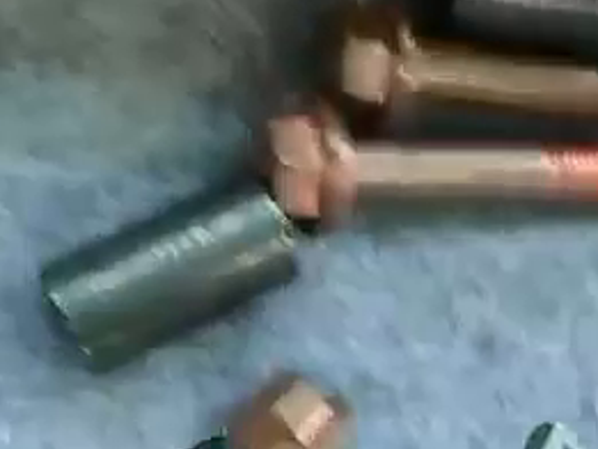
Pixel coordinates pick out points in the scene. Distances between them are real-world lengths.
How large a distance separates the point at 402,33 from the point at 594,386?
6.6cm

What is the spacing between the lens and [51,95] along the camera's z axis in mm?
147

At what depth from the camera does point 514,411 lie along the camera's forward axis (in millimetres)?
164

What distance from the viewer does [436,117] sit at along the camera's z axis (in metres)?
0.160

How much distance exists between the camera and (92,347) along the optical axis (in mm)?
133

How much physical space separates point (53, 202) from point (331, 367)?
0.048 m

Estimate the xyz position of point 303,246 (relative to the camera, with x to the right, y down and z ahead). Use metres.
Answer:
(0.001, 0.003, 0.156)

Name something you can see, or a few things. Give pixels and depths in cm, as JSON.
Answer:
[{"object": "grey sleeve", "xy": [172, 273], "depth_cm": 13.6}]

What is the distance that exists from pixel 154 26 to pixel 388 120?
3.7 cm

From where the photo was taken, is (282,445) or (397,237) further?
(397,237)

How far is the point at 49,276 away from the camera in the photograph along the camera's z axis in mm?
134

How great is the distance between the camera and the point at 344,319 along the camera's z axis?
157 millimetres

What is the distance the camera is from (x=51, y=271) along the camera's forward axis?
5.30 inches

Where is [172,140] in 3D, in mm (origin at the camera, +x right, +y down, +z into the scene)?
(-18, -12, 152)

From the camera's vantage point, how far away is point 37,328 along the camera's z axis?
0.145m

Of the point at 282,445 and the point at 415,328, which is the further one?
the point at 415,328
